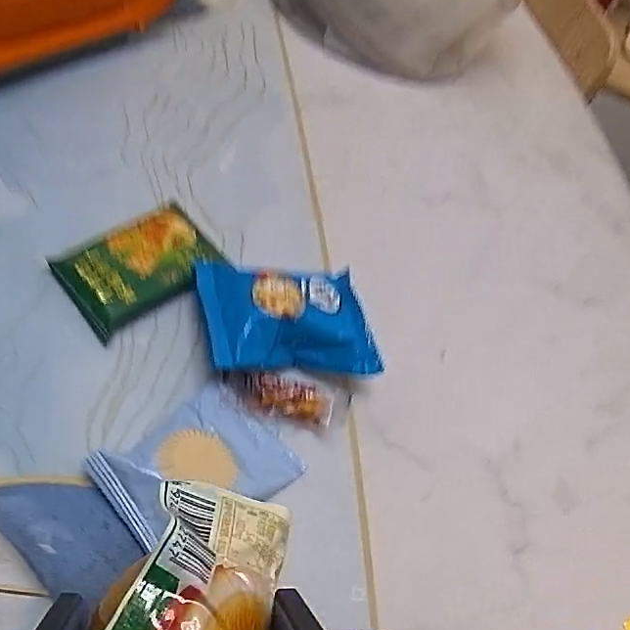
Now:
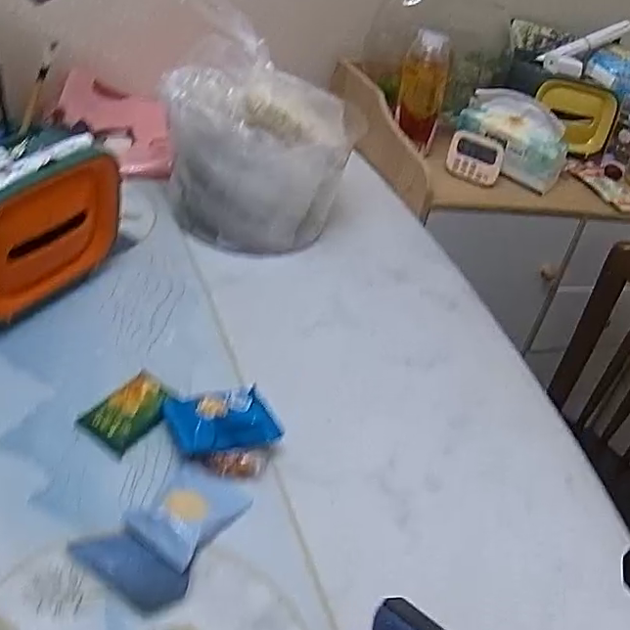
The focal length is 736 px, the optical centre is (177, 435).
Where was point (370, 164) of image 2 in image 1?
[531, 12]
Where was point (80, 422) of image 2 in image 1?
[56, 267]
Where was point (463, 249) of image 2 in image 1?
[627, 154]
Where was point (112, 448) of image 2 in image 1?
[96, 322]
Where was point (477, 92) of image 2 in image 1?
out of view
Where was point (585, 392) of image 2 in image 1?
out of view
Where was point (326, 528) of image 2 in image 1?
[408, 543]
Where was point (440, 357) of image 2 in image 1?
[597, 297]
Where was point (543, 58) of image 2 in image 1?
out of view
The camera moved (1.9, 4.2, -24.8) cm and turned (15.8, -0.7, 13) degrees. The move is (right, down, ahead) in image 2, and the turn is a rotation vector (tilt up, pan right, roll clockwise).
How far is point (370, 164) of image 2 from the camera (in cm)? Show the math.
Match in image 1: (531, 12)
Lens distortion: too large to triangulate
Depth by eye ≈ 100.1 cm
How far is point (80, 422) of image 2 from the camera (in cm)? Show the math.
Match in image 1: (56, 267)
Lens distortion: small
Without the rotation = (56, 267) rotated by (-15.8, 0.7, -13) degrees = (56, 501)
Parallax in y = 501 - 422 = 79 px
Pixels from centre = 501 - 435 = 66 px
Depth = (focal length · move down - pixels from centre · move ahead) / parallax = (736 · 4.2 - 66 · (-24.8)) / 79 = (3091.2 - (-1636.8)) / 79 = 4728 / 79 = 59.8 cm
